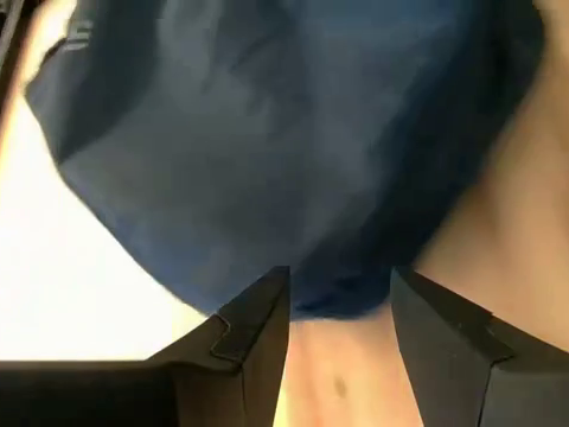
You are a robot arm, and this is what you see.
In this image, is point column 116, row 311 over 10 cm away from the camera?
yes

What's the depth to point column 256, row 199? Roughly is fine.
17 cm

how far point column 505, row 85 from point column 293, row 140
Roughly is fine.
11 cm

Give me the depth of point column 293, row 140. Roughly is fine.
17 cm

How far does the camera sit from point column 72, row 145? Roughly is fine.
21 cm

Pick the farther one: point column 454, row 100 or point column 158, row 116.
point column 158, row 116

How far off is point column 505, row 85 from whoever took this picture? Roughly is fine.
19 cm

